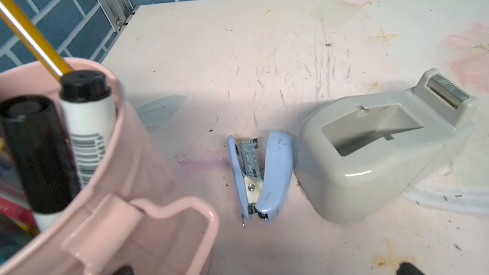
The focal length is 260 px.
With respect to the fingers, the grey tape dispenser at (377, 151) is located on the right.
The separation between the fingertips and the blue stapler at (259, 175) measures 8 centimetres.
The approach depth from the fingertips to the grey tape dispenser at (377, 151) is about 6 centimetres.
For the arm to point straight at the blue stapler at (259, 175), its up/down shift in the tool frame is 2 centimetres down.
